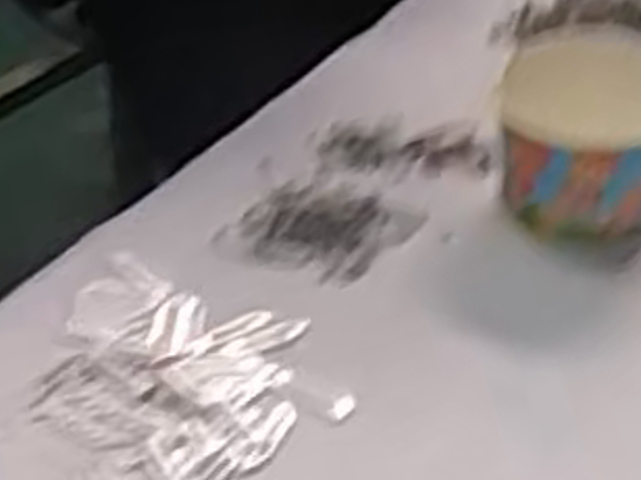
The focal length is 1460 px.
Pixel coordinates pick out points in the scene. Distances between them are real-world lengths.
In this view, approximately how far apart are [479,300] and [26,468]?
230 mm

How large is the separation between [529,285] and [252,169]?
0.528 ft

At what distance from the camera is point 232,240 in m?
0.73

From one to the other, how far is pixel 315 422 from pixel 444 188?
0.18 m

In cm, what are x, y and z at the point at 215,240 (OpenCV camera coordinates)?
(-5.3, 0.0, 73.1)

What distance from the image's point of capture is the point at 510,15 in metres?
0.89

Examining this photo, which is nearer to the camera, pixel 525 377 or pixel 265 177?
pixel 525 377

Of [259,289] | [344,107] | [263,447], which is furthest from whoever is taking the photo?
[344,107]

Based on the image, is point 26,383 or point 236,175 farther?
point 236,175

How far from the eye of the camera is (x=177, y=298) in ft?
2.29

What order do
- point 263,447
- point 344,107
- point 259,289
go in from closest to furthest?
1. point 263,447
2. point 259,289
3. point 344,107

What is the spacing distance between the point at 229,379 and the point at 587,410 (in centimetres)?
16.1

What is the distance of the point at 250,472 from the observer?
624mm

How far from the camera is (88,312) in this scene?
69.1cm

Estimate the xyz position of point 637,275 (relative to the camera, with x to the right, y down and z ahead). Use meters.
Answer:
(0.157, 0.018, 0.733)

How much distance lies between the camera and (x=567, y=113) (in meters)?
0.70

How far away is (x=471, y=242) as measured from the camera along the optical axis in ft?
2.42

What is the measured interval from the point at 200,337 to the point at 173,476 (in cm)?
8.3

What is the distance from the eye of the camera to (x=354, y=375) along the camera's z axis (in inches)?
26.26

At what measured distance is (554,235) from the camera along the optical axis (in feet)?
2.37

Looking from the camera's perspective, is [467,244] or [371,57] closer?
[467,244]

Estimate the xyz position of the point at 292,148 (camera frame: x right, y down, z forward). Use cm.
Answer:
(-1.5, -4.9, 78.5)

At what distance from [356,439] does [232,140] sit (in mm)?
223
